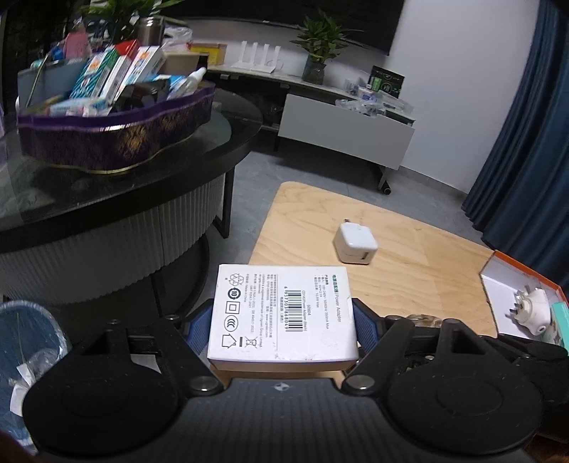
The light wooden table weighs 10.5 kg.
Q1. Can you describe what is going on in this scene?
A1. A black gripper is holding a white box with a barcode and printed symbols over a light wooden table. To the left is a dark, rounded table with a purple container full of assorted items. Plants stand on surfaces in the background, and a blue curtain hangs on the right.

Q2. Estimate how far from the lens point (286, 191) is. Tell me briefly.
A2. 38 cm.

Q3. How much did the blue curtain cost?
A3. I can't tell the curtain's price from the photo.

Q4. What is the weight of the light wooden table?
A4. The light wooden table weighs 10.5 kg.

Q5. Is the wooden table at pixel (409, 256) set back farther from the camera than the point at pixel (283, 313)?
A5. yes

Q6. What depth does the camera see the round black table at pixel (107, 185) at? Tell me briefly.
A6. Around 21 cm.

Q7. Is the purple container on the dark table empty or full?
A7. It is full of assorted items.

